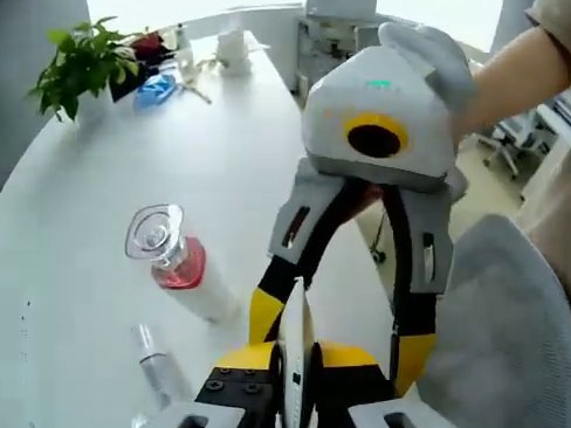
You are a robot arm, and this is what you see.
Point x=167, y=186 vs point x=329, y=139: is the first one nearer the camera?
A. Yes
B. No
B.
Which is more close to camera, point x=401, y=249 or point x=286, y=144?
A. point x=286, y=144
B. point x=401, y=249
B.
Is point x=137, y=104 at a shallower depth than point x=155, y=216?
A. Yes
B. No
B.
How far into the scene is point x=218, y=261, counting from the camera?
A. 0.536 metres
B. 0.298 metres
B.
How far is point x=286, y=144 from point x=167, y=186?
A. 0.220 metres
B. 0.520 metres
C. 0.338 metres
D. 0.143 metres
A.
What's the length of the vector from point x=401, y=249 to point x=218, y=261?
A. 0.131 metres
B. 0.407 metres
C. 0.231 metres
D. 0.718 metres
C.
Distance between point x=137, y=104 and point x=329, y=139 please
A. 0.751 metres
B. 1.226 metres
A.
